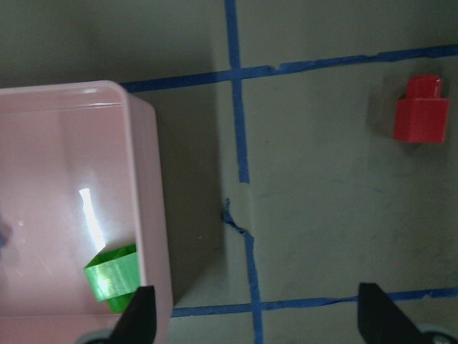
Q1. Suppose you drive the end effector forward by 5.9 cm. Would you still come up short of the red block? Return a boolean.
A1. True

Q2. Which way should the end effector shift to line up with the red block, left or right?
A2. Right

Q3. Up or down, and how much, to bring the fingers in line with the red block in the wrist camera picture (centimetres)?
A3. 9.6 cm up

